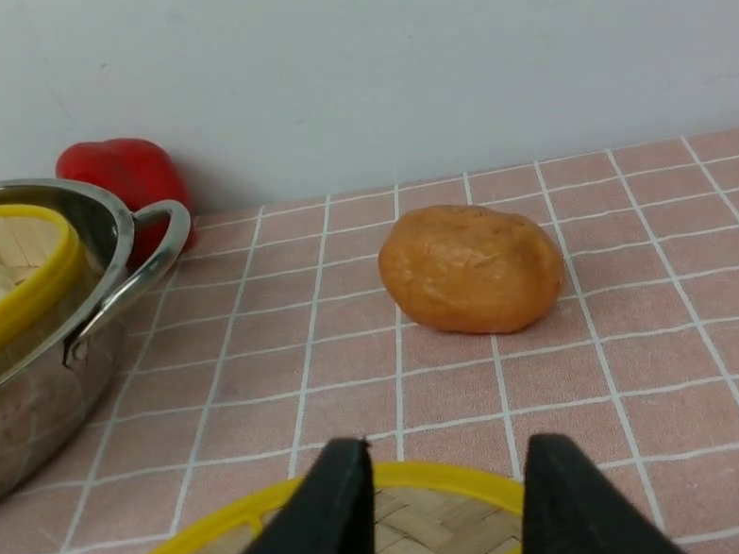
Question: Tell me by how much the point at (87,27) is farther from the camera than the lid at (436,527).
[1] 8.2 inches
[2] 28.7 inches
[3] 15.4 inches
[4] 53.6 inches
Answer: 1

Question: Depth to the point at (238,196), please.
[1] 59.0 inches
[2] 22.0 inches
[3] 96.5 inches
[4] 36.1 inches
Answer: 2

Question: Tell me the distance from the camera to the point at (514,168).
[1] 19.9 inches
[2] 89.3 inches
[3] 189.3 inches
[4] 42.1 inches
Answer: 1

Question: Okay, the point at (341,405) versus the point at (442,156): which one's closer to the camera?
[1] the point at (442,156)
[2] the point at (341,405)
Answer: 2

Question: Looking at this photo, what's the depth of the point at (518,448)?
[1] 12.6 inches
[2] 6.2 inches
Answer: 1

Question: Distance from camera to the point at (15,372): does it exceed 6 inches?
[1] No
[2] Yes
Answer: 2

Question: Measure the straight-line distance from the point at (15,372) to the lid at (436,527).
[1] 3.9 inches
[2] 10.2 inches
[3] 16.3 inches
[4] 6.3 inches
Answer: 4

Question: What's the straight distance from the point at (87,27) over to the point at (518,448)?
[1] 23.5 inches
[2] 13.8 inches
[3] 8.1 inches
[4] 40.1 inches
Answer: 2

